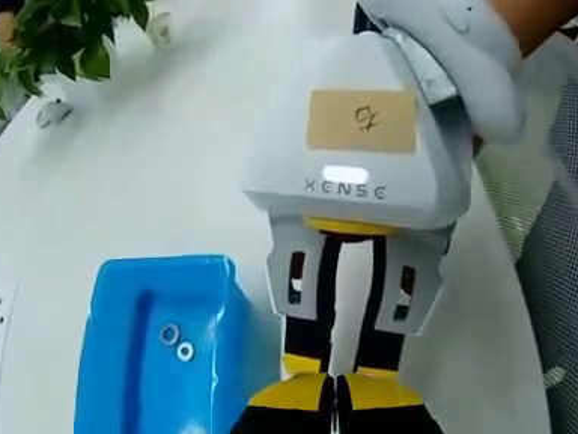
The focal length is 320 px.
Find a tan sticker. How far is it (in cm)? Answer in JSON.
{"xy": [348, 119], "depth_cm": 6.9}
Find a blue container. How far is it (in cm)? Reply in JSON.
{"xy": [151, 406], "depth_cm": 19.0}
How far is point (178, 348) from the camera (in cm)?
21.5
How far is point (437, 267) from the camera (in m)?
0.14
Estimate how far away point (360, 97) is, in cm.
6.9
